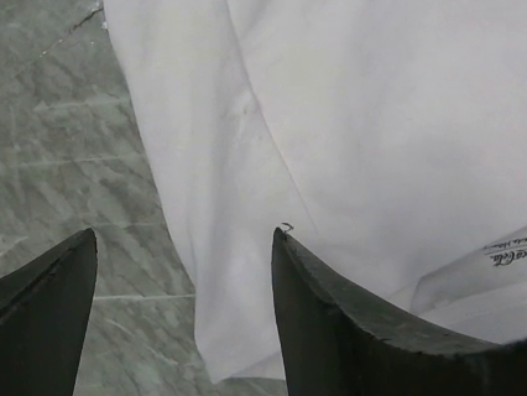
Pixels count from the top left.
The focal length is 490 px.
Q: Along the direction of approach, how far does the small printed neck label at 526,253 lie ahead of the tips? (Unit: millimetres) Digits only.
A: 24
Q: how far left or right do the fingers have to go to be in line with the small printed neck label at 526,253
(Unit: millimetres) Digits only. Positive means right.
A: +140
